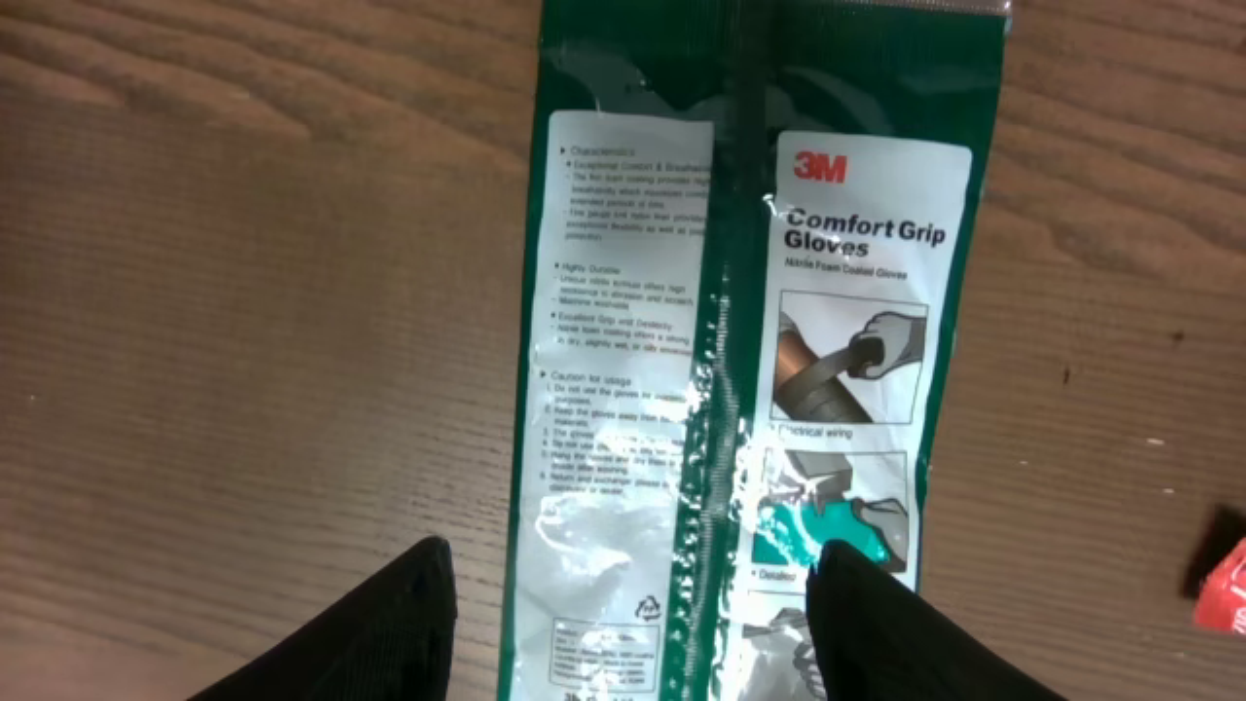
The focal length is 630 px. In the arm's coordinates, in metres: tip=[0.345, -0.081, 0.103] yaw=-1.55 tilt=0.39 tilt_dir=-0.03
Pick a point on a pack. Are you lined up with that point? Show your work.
Pack: pixel (764, 129)
Where the gripper would land: (616, 438)
Gap right in the image ≈ 0.042 m
Gap up in the image ≈ 0.092 m
Image right, in the arm's axes = (cos(yaw), sin(yaw)) = (cos(-1.55), sin(-1.55)) = (0.021, -1.000)
Image up, in the arm's axes = (-sin(yaw), cos(yaw)) = (1.000, 0.021)
Move = gap right * image right + gap up * image up = 0.042 * (0.021, -1.000) + 0.092 * (1.000, 0.021) = (0.093, -0.040) m
New position = tip + move = (0.345, -0.081) + (0.093, -0.040) = (0.438, -0.121) m
Length of the move = sqrt(0.093^2 + (-0.040)^2) = 0.101 m
Lined up (within 0.02 m)? 0.101 >= 0.02, so no
